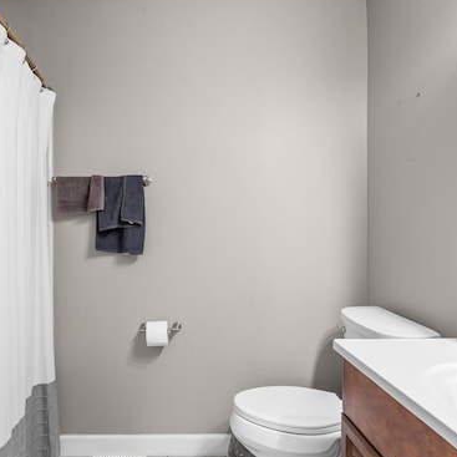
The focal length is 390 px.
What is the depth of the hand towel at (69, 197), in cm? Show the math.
Edges: (71, 176), (71, 213)
True size ≈ 18.5 cm
Size in pixels = 213 - 176 = 37 px
Distance = focal length * true size / size in pixels = 390 * 18.5 / 37 = 195.0 cm
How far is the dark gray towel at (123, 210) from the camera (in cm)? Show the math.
Edges: (122, 175), (119, 253)
True size ≈ 39.6 cm
Size in pixels = sqrt((122 - 119)^2 + (253 - 175)^2) = 78 px
Distance = focal length * true size / size in pixels = 390 * 39.6 / 78 = 198.0 cm
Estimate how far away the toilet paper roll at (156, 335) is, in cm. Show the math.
Edges: (157, 320), (156, 347)
True size ≈ 13.2 cm
Size in pixels = sqrt((157 - 156)^2 + (347 - 320)^2) = 27 px
Distance = focal length * true size / size in pixels = 390 * 13.2 / 27 = 190.7 cm
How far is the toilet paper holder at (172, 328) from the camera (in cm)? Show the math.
Edges: (138, 327), (182, 327)
True size ≈ 22.5 cm
Size in pixels = 182 - 138 = 44 px
Distance = focal length * true size / size in pixels = 390 * 22.5 / 44 = 199.4 cm
